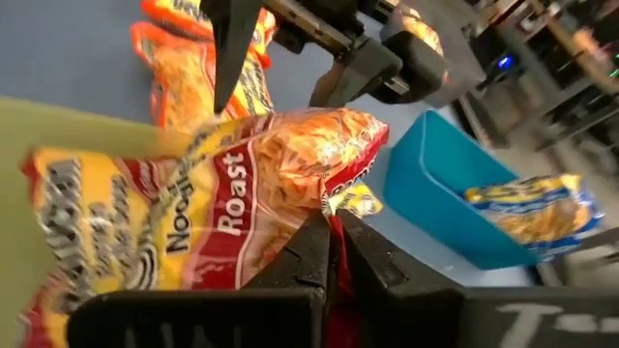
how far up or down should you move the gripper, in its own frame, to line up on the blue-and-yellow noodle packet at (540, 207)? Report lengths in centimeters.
It's 10.1 cm down in the gripper's frame.
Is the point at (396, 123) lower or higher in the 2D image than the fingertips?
The point at (396, 123) is higher in the 2D image.
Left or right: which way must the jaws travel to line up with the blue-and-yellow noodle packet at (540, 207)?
I'm going with right.
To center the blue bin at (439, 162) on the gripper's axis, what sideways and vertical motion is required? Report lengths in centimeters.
The gripper should go 16.2 cm right and 8.0 cm down.
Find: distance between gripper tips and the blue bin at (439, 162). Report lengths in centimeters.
Close to 35.3 cm.
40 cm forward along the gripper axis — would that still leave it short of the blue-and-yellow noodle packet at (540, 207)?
No.
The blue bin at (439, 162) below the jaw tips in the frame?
No.
